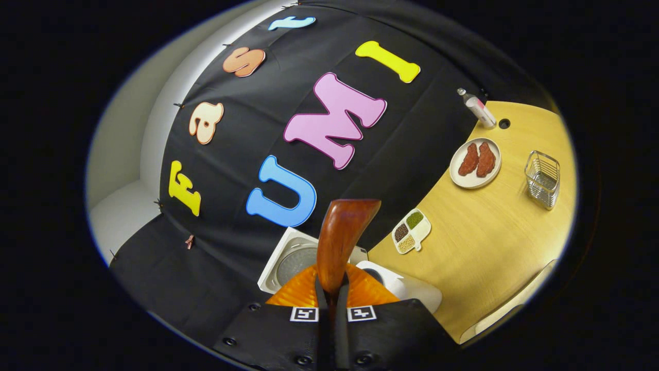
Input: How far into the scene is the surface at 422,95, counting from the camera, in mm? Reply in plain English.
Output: Looks like 511 mm.
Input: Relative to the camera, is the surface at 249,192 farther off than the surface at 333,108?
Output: Yep
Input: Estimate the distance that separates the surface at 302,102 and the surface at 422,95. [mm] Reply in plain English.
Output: Around 515 mm, point to point.
